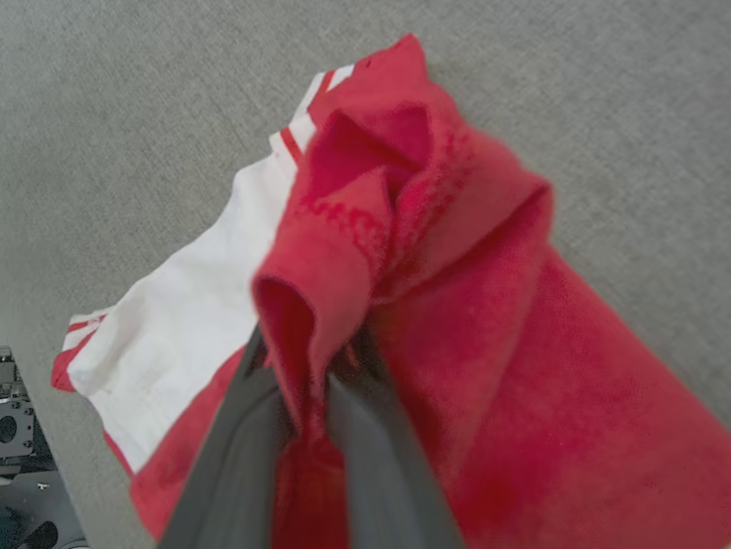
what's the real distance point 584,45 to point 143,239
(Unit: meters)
0.181 m

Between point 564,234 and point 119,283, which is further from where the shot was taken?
point 119,283

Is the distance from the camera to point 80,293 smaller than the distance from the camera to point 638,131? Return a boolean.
false

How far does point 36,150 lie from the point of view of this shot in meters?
0.228 m

